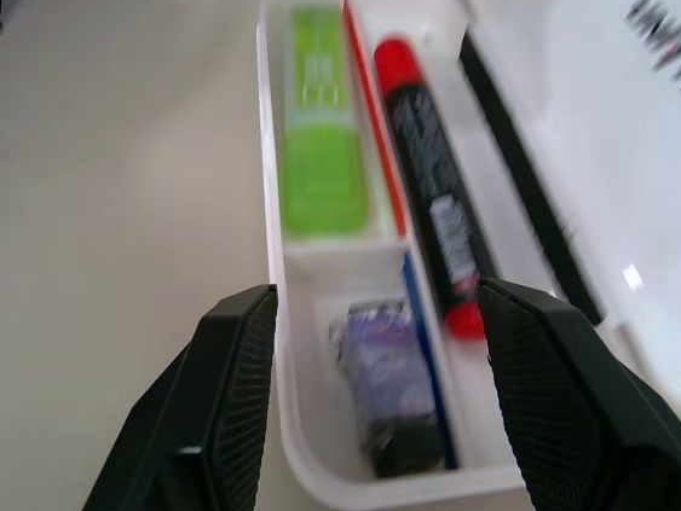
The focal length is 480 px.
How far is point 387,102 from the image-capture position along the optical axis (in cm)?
18.8

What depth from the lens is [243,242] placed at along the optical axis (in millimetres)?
172

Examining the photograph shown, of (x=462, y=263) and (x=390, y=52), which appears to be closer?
(x=462, y=263)

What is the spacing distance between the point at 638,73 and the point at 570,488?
0.146 meters

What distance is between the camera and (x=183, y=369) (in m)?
0.069

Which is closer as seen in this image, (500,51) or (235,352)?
(235,352)

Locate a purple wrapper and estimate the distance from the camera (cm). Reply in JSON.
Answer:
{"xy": [385, 381], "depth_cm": 12.9}

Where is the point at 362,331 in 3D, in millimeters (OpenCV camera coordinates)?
(6, 22, 136)

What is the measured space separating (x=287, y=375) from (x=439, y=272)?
0.184ft

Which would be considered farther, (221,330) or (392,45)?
(392,45)

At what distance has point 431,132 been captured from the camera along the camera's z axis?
0.176 meters

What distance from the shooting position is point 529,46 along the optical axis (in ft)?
0.646

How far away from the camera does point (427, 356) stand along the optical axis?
137mm

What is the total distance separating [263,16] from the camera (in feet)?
0.689

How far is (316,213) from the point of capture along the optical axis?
16.3 centimetres

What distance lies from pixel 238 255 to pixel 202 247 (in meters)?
0.013

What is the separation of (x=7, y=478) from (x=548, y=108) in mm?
214

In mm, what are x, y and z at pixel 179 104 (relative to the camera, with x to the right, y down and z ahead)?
(-69, -65, 205)
